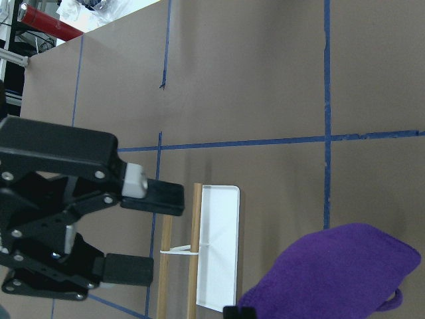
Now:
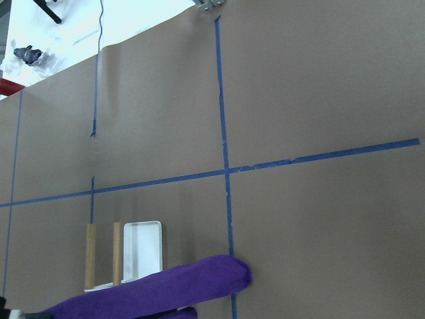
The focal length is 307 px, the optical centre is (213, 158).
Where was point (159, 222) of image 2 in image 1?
[237, 188]
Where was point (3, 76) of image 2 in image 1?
[61, 20]
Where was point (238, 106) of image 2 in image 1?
[350, 62]
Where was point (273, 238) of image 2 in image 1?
[383, 220]
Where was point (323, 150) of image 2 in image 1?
out of view
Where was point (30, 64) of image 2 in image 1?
[91, 7]
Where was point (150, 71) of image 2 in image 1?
[236, 17]
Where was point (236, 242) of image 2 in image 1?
[333, 220]
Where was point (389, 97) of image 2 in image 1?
out of view
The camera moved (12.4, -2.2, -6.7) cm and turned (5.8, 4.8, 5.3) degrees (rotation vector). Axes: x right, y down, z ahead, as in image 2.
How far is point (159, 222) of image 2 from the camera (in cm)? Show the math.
In image 1: (237, 188)
Lens distortion: small
Corrected for the turn = (237, 188) rotated by (-5.8, -4.8, -5.3) degrees = (216, 218)
Shift in x = 216 - 159 = 57 px
Pixels from centre = 216 - 213 = 3 px
Depth = (focal length * move right - pixels from centre * move ahead) / shift = (307 * 12.4 - 3 * (-6.7)) / 57 = (3806.8 - (-20.1)) / 57 = 3826.9 / 57 = 67.1 cm
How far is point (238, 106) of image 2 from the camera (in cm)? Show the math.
In image 1: (350, 62)
Lens distortion: small
Corrected for the turn = (350, 62) rotated by (-5.8, -4.8, -5.3) degrees = (310, 87)
Shift in x = 310 - 238 = 72 px
Pixels from centre = 310 - 213 = 97 px
Depth = (focal length * move right - pixels from centre * move ahead) / shift = (307 * 12.4 - 97 * (-6.7)) / 72 = (3806.8 - (-649.9)) / 72 = 4456.7 / 72 = 61.9 cm
